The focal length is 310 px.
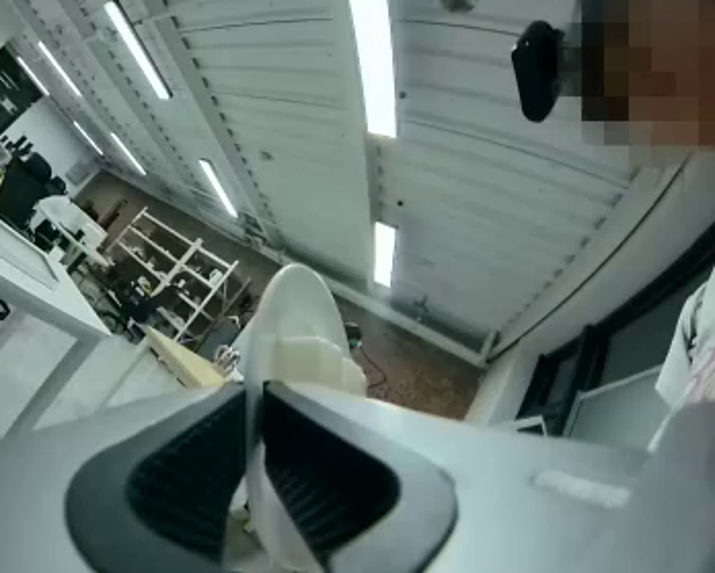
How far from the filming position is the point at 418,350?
4.203m

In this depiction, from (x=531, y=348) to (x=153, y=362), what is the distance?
4.230m

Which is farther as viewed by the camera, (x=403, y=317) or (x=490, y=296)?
(x=403, y=317)

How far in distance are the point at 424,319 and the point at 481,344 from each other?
0.779 meters

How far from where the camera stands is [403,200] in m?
2.686

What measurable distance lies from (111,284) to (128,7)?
3.368 meters

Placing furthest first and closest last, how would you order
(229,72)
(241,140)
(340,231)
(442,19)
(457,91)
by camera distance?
1. (340,231)
2. (241,140)
3. (229,72)
4. (457,91)
5. (442,19)

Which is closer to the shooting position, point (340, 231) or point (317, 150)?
point (317, 150)

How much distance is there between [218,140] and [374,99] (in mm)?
2147

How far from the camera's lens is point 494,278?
9.907 ft

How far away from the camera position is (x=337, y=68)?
1.763m

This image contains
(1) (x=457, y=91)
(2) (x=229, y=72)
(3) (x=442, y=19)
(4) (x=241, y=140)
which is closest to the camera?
(3) (x=442, y=19)

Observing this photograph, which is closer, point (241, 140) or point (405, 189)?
point (405, 189)

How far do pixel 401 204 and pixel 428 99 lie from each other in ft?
3.606

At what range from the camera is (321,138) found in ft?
8.119

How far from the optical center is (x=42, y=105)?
2554 mm

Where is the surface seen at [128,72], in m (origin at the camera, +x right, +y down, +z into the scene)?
(-2.742, -2.709, 2.590)

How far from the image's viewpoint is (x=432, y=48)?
1.420m

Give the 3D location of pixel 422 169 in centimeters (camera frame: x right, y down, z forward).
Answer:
(50.8, -84.7, 227.1)

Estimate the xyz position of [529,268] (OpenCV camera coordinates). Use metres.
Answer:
(1.444, -0.120, 2.639)

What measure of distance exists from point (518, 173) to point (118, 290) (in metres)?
4.412

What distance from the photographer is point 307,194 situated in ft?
11.099

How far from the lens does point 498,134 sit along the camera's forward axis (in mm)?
1734
